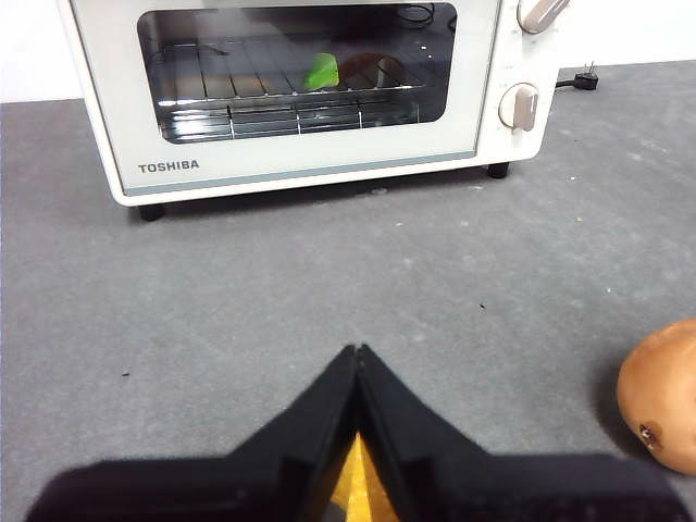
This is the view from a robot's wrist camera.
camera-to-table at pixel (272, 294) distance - 333 mm
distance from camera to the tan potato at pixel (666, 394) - 214 mm
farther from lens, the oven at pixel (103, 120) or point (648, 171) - point (648, 171)
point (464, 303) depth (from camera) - 329 mm
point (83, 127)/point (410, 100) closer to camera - point (410, 100)
